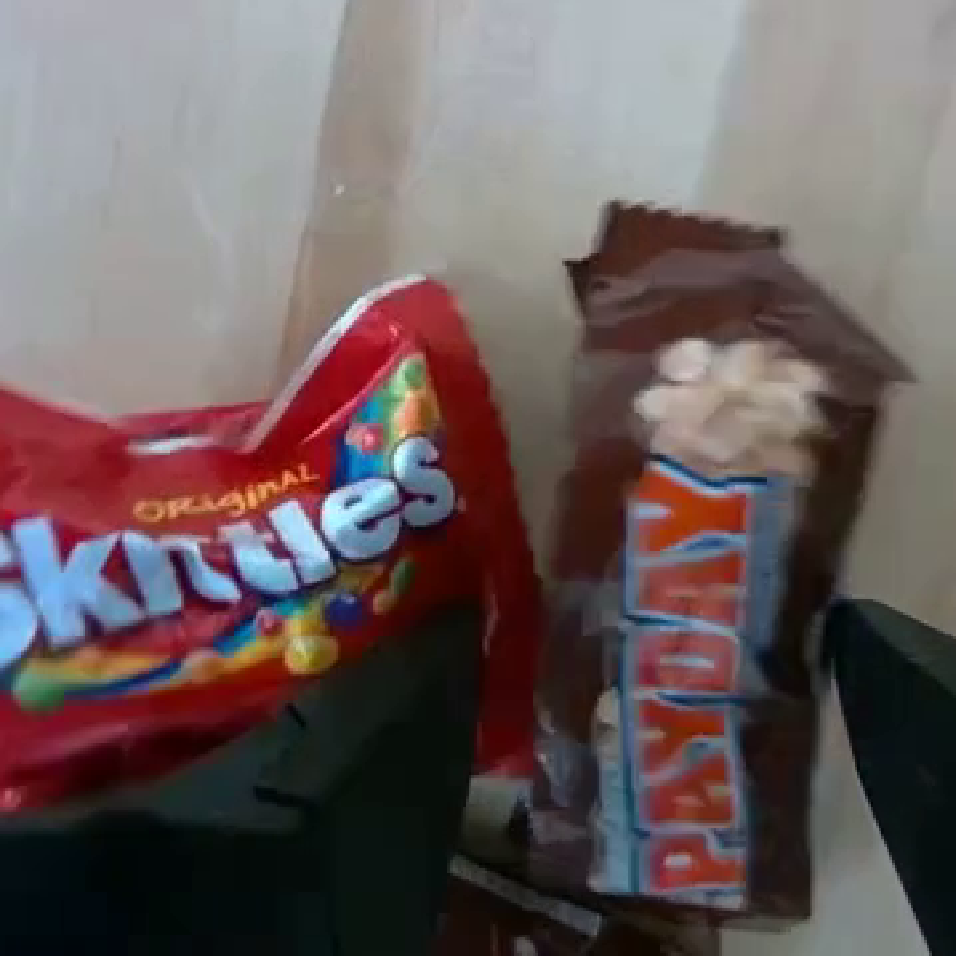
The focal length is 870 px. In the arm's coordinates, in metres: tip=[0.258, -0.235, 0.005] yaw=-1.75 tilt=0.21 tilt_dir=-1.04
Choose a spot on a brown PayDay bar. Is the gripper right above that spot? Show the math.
Brown PayDay bar: at (696, 611)
Where the gripper would land: (662, 636)
Offset right in the image: about 0.001 m
Offset up in the image: about 0.007 m
Image right, in the arm's axes = (cos(yaw), sin(yaw)) = (cos(-1.75), sin(-1.75)) = (-0.178, -0.984)
Image up, in the arm's axes = (-sin(yaw), cos(yaw)) = (0.984, -0.178)
Move = offset right * image right + offset up * image up = 0.001 * (-0.178, -0.984) + 0.007 * (0.984, -0.178) = (0.007, -0.002) m
Goal = tip + move = (0.258, -0.235) + (0.007, -0.002) = (0.265, -0.237) m
Length of the move = sqrt(0.007^2 + (-0.002)^2) = 0.007 m
Lined up (within 0.02 m)? 0.007 < 0.02, so yes
